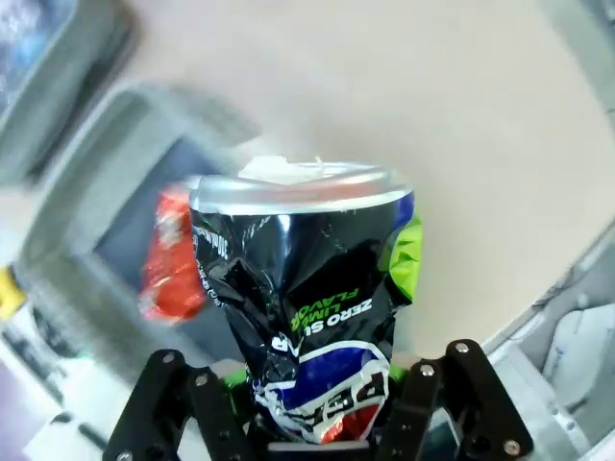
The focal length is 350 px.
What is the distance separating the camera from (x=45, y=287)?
24.3 centimetres

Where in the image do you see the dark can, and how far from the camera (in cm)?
[306, 311], 8.5 cm

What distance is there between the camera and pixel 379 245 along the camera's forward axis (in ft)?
0.28

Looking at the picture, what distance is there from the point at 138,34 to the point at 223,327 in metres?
0.29

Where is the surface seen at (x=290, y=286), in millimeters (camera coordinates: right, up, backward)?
(-4, -12, -82)

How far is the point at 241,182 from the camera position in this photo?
3.47 inches

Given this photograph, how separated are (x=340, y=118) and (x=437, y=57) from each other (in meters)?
0.10

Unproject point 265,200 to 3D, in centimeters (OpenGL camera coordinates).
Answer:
(-1.0, 0.9, -8.2)

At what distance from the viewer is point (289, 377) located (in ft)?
0.30

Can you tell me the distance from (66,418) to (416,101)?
0.59 m

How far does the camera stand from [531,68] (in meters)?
0.25

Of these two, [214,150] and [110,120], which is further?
[214,150]

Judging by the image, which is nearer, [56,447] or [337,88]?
[337,88]

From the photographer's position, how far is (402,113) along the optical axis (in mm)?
273

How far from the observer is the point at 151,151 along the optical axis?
0.27 m

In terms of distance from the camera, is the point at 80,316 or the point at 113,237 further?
the point at 113,237

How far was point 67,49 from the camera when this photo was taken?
18.5cm

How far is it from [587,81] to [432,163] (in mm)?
213
